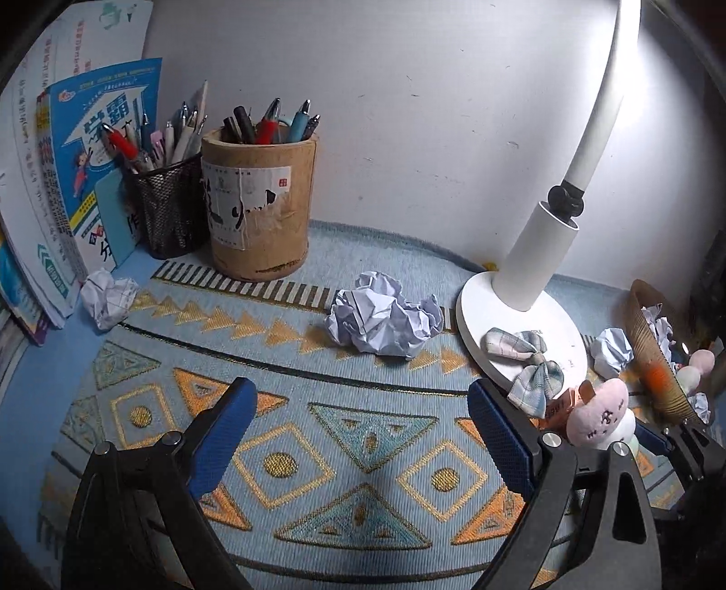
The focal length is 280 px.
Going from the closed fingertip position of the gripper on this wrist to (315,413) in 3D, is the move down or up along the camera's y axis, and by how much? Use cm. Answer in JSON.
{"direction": "down", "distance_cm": 3.5}

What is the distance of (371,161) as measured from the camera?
24.4cm

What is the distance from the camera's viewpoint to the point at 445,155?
0.231 m

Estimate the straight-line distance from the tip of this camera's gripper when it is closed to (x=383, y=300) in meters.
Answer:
0.063

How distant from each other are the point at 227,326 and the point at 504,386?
0.220m

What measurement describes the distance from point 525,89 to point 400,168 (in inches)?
6.10

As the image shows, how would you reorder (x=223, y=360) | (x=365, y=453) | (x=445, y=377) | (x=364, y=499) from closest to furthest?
(x=364, y=499), (x=365, y=453), (x=223, y=360), (x=445, y=377)

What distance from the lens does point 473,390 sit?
0.349 feet

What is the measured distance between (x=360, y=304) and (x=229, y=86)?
246mm

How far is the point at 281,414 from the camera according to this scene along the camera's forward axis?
0.159 meters

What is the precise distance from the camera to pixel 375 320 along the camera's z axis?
176 mm

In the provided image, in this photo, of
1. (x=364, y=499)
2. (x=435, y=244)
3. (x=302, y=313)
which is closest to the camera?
(x=364, y=499)

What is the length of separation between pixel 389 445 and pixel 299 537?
7.9 centimetres

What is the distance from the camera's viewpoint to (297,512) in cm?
11.8

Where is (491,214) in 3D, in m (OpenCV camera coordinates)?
(0.141, -0.094, 0.265)

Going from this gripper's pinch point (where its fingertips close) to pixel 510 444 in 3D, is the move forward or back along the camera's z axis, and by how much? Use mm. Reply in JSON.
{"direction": "back", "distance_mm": 59}

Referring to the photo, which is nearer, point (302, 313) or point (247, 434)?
point (247, 434)

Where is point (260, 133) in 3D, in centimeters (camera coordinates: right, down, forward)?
(-6.7, -11.4, 15.4)

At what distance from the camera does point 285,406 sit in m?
0.163

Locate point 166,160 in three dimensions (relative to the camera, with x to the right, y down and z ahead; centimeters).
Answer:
(-19.6, -14.4, 20.5)

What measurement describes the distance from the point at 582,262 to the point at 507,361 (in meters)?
0.228

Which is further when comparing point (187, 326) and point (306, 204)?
point (306, 204)

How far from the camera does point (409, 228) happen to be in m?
0.290

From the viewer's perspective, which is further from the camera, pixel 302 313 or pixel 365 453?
pixel 302 313

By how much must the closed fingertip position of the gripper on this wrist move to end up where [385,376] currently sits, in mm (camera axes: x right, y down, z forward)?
(18, 17, 61)

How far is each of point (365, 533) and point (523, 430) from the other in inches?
4.23

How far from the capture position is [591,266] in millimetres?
286
